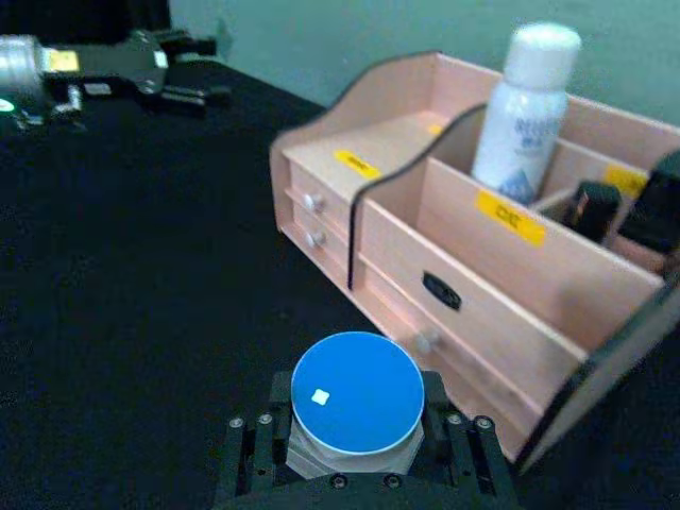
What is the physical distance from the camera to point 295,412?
142mm

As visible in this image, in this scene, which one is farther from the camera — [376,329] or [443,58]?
[443,58]

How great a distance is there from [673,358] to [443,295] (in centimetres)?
18.2

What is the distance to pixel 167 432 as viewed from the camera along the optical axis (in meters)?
0.249

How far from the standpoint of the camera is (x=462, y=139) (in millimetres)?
309

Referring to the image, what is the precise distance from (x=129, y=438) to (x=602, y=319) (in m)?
0.280

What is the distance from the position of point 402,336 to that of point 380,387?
15.4 cm

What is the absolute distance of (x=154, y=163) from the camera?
0.507 m

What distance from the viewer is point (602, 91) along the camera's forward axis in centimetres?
37.1

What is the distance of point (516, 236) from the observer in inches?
10.05

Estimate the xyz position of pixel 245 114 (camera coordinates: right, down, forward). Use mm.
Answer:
(-138, -213, 631)

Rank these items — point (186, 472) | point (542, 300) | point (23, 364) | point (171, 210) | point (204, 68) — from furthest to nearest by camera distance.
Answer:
1. point (204, 68)
2. point (171, 210)
3. point (23, 364)
4. point (542, 300)
5. point (186, 472)

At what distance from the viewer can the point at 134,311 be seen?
322mm

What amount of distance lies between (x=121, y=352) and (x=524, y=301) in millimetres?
276

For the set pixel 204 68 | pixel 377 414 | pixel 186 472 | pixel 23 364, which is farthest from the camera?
pixel 204 68

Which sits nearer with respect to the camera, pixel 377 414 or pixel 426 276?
pixel 377 414

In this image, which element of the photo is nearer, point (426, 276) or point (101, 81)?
point (426, 276)

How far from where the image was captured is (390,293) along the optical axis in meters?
0.305

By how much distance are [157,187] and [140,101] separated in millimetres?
120

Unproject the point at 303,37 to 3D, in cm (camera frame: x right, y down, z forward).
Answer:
(-5.2, -33.1, 63.3)

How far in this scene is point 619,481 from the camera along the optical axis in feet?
0.743

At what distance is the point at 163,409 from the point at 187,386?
0.79 inches

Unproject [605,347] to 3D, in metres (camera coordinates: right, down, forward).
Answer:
(0.114, 0.040, 0.177)
